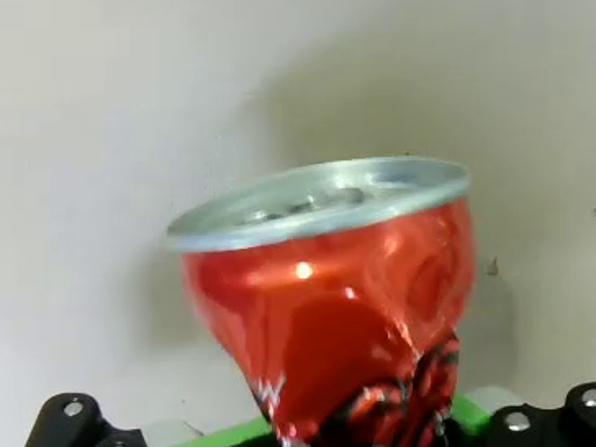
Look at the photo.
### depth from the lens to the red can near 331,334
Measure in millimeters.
About 98 millimetres

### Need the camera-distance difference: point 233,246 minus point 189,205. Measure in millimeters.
About -54 millimetres

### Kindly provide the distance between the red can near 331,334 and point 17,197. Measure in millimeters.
About 109 millimetres

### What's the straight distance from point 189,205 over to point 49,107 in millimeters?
About 47 millimetres

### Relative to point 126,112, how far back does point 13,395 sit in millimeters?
About 35 millimetres

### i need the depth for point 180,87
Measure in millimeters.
About 146 millimetres

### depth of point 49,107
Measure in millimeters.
About 149 millimetres

